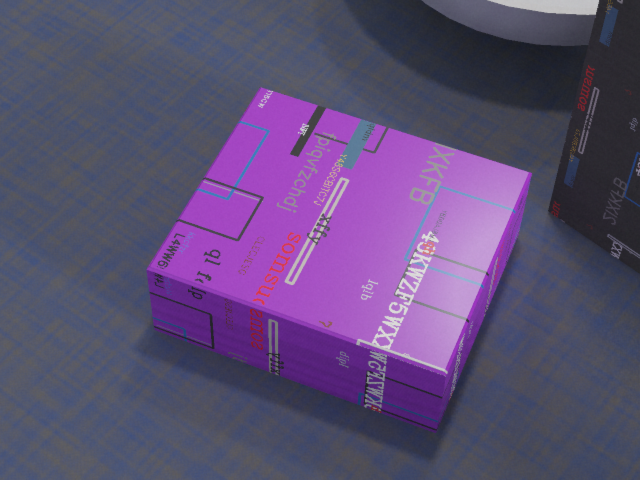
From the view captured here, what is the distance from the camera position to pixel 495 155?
0.426 metres

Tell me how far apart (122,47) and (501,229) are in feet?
0.512

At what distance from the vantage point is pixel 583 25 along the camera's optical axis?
1.354ft

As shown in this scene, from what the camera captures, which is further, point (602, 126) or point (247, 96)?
point (247, 96)

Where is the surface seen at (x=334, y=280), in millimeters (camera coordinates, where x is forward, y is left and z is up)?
(357, -4, -11)

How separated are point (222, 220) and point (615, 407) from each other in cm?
11.9

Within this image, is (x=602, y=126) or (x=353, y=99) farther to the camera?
(x=353, y=99)

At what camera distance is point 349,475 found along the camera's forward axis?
0.356 meters

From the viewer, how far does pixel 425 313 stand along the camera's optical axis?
35.1 centimetres

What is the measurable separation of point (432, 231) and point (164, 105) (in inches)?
4.49

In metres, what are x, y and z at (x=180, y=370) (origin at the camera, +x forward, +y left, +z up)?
(0.375, 0.039, -0.036)

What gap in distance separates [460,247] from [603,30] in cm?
6.8

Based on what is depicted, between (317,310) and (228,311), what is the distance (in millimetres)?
25

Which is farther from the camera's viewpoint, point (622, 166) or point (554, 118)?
point (554, 118)

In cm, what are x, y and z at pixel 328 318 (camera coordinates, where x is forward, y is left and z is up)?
(35.0, -0.2, -2.0)

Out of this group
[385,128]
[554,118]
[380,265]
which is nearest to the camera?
[380,265]

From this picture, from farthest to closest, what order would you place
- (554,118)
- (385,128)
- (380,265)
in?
(554,118) → (385,128) → (380,265)

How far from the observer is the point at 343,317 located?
1.149ft

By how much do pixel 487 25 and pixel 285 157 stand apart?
87 mm

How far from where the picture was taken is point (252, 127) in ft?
1.282

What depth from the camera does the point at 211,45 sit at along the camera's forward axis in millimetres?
455

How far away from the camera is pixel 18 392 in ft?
1.211

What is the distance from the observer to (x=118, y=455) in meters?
0.358
